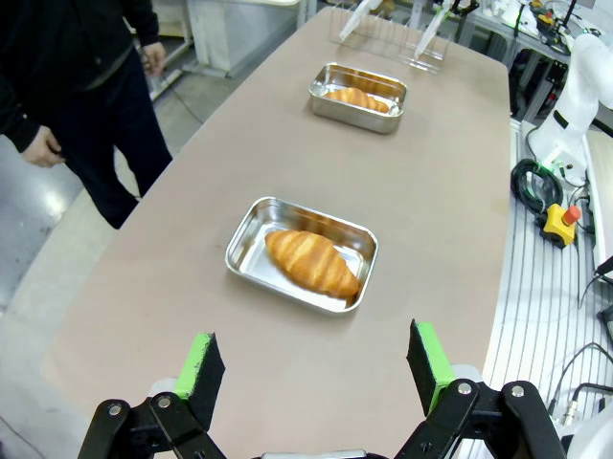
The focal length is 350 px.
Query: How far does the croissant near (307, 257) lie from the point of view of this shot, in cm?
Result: Somewhere near 45.9 cm.
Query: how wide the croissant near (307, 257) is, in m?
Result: Probably around 0.073 m.
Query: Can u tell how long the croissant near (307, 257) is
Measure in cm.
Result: Best guess, 12.4 cm.
